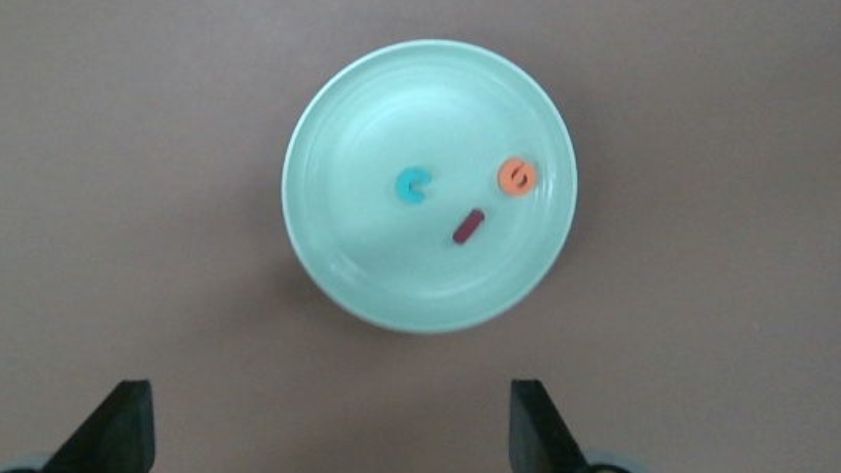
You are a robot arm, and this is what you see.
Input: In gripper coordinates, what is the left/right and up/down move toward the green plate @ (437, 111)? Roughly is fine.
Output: Right: 2 inches, up: 3 inches.
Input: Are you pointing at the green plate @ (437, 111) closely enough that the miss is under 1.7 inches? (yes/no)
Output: No.
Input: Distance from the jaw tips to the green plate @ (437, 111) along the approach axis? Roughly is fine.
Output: 10 inches.
